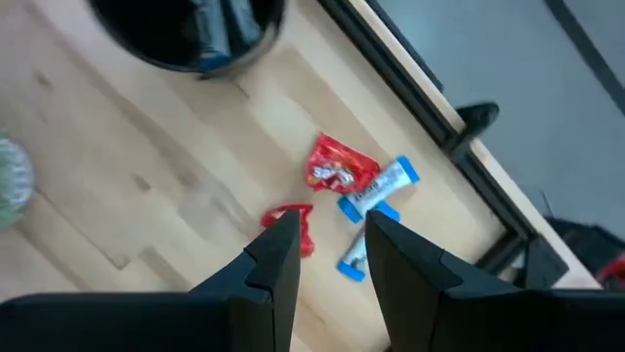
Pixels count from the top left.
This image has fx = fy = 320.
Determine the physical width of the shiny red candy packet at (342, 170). Maybe 2.8 inches.
